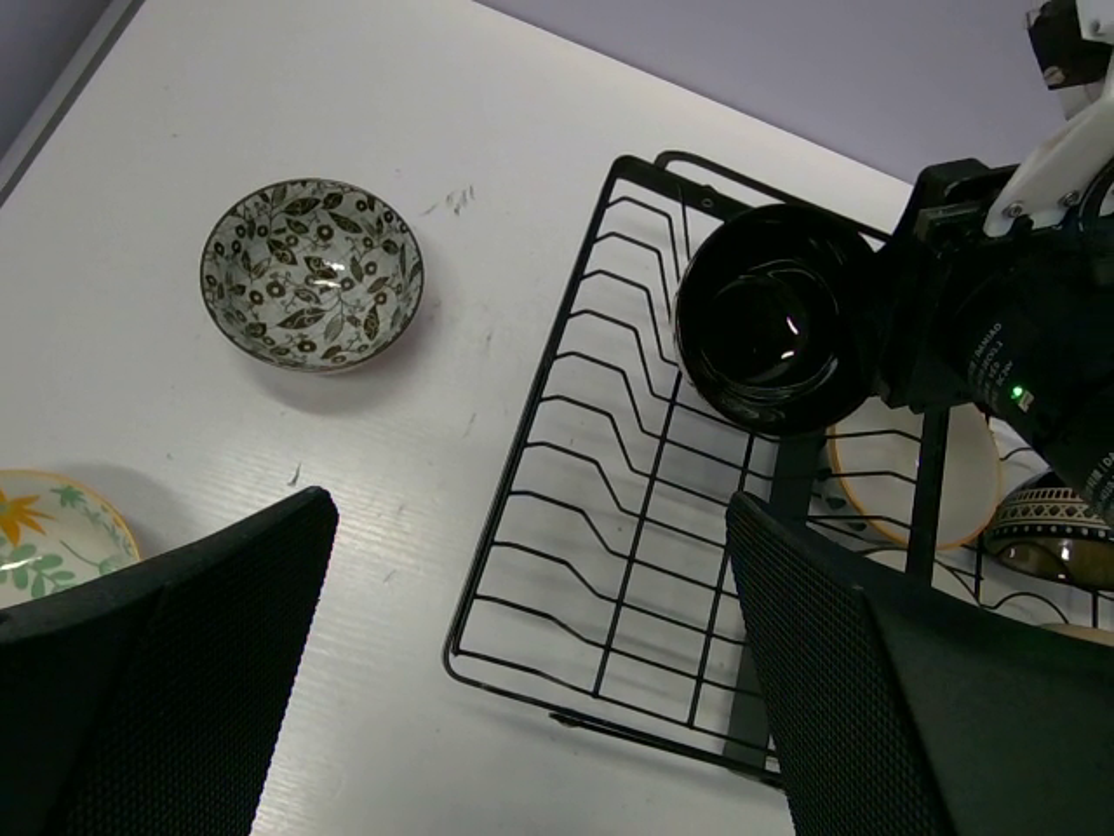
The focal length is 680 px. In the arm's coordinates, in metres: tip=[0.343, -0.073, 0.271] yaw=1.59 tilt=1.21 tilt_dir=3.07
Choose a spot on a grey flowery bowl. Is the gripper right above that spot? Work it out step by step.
Grey flowery bowl: pixel (310, 265)
Going straight down, the gripper lands at: (439, 593)
Error right in the picture ~ -0.092 m
Error up in the picture ~ 0.192 m
Picture right, in the arm's axes = (cos(yaw), sin(yaw)) = (cos(1.59), sin(1.59)) = (-0.019, 1.000)
Picture up, in the arm's axes = (-sin(yaw), cos(yaw)) = (-1.000, -0.019)
Move = error right * picture right + error up * picture up = -0.092 * (-0.019, 1.000) + 0.192 * (-1.000, -0.019) = (-0.190, -0.096) m
New position = tip + move = (0.343, -0.073) + (-0.190, -0.096) = (0.153, -0.169) m
Length of the move = sqrt((-0.190)**2 + (-0.096)**2) = 0.213 m
Lined up (within 0.02 m)? 0.213 >= 0.02, so no
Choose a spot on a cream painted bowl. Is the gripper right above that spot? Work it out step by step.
Cream painted bowl: pixel (63, 539)
Going straight down, the gripper lands at: (439, 593)
Error right in the picture ~ -0.195 m
Error up in the picture ~ 0.020 m
Picture right, in the arm's axes = (cos(yaw), sin(yaw)) = (cos(1.59), sin(1.59)) = (-0.019, 1.000)
Picture up, in the arm's axes = (-sin(yaw), cos(yaw)) = (-1.000, -0.019)
Move = error right * picture right + error up * picture up = -0.195 * (-0.019, 1.000) + 0.020 * (-1.000, -0.019) = (-0.016, -0.195) m
New position = tip + move = (0.343, -0.073) + (-0.016, -0.195) = (0.327, -0.268) m
Length of the move = sqrt((-0.016)**2 + (-0.195)**2) = 0.196 m
Lined up (within 0.02 m)? 0.196 >= 0.02, so no
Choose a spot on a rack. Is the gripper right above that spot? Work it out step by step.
Rack: pixel (597, 617)
Going straight down, the gripper lands at: (439, 593)
Error right in the picture ~ 0.095 m
Error up in the picture ~ -0.012 m
Picture right, in the arm's axes = (cos(yaw), sin(yaw)) = (cos(1.59), sin(1.59)) = (-0.019, 1.000)
Picture up, in the arm's axes = (-sin(yaw), cos(yaw)) = (-1.000, -0.019)
Move = error right * picture right + error up * picture up = 0.095 * (-0.019, 1.000) + (-0.012) * (-1.000, -0.019) = (0.010, 0.095) m
New position = tip + move = (0.343, -0.073) + (0.010, 0.095) = (0.353, 0.022) m
Length of the move = sqrt(0.010**2 + 0.095**2) = 0.096 m
Lined up (within 0.02 m)? 0.096 >= 0.02, so no
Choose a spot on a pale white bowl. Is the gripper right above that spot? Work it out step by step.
Pale white bowl: pixel (972, 479)
Going straight down, the gripper lands at: (439, 593)
Error right in the picture ~ 0.313 m
Error up in the picture ~ 0.070 m
Picture right, in the arm's axes = (cos(yaw), sin(yaw)) = (cos(1.59), sin(1.59)) = (-0.019, 1.000)
Picture up, in the arm's axes = (-sin(yaw), cos(yaw)) = (-1.000, -0.019)
Move = error right * picture right + error up * picture up = 0.313 * (-0.019, 1.000) + 0.070 * (-1.000, -0.019) = (-0.076, 0.312) m
New position = tip + move = (0.343, -0.073) + (-0.076, 0.312) = (0.267, 0.239) m
Length of the move = sqrt((-0.076)**2 + 0.312**2) = 0.321 m
Lined up (within 0.02 m)? 0.321 >= 0.02, so no
